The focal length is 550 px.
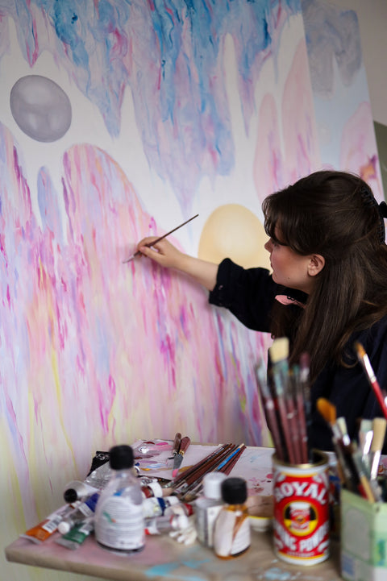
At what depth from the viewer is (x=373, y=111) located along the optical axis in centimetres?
238

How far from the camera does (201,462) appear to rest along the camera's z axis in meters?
1.01

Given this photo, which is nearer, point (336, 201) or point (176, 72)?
point (336, 201)

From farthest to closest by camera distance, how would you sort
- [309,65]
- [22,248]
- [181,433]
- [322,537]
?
[309,65] > [181,433] > [22,248] > [322,537]

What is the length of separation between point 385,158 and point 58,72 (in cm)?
167

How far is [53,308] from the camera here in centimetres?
118

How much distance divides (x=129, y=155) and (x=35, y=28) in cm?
35

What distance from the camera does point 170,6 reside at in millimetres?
1477

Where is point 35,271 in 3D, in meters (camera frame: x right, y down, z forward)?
(-0.33, -0.04, 1.15)

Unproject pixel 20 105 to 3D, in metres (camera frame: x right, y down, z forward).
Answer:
(-0.36, -0.39, 1.14)

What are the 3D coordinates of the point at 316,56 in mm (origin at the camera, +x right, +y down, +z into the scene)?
(450, -858, 2002)

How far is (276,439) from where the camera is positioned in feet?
2.18

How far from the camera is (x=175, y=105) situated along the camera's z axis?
4.89ft

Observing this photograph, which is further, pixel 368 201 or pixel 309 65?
pixel 309 65

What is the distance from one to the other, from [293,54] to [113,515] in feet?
5.53

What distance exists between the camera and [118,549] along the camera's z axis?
70cm

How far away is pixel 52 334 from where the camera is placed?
118 centimetres

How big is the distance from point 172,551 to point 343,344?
22.5 inches

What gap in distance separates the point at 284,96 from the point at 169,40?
20.5 inches

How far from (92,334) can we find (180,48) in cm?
83

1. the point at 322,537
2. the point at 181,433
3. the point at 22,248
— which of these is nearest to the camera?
the point at 322,537

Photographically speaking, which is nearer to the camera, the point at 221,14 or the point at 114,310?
the point at 114,310

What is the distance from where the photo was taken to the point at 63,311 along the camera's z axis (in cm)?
120
